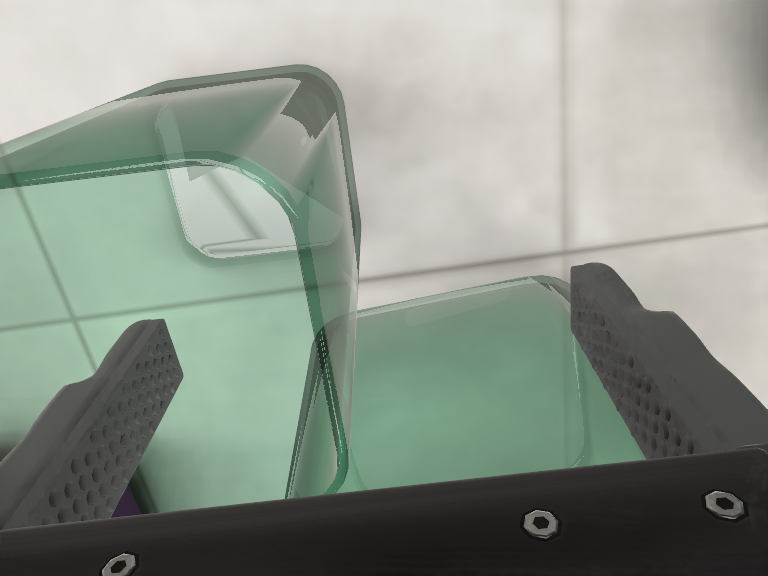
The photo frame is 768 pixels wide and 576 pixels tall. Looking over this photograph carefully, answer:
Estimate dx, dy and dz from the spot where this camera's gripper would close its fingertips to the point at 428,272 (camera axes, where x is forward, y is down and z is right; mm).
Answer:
(162, -18, 29)

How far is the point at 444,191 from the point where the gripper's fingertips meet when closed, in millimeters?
158

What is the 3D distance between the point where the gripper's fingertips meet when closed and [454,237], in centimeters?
16.3

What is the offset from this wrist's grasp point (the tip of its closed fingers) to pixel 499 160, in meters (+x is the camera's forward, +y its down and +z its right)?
(0.135, -0.075, 0.063)

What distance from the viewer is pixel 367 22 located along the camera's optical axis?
10.63 inches

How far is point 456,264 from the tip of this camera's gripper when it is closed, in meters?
0.167

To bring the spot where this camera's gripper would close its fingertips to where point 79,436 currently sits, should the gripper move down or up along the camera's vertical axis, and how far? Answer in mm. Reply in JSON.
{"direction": "down", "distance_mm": 20}

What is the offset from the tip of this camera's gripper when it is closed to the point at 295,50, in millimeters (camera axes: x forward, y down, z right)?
(110, -121, -37)

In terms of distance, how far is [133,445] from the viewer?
13.8 centimetres

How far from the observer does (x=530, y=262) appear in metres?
0.324

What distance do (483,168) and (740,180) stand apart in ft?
0.441

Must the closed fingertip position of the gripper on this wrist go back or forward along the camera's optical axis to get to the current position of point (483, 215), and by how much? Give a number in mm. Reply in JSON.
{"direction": "forward", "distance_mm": 148}

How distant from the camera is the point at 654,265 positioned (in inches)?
12.85

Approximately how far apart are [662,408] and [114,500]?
0.366 feet

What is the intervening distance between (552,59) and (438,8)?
0.059m

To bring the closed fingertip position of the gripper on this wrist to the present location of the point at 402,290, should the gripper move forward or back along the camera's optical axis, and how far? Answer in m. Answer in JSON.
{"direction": "forward", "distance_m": 0.166}

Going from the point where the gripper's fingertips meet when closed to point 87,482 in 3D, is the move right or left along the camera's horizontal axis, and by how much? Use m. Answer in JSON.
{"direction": "left", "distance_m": 0.054}

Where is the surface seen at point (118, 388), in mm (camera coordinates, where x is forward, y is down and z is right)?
(134, 23, -60)

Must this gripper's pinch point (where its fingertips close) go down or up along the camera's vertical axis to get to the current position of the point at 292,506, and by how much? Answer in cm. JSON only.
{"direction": "down", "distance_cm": 1.8}

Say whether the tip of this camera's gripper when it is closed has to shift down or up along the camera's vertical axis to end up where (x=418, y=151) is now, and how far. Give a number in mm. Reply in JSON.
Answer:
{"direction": "up", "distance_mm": 78}
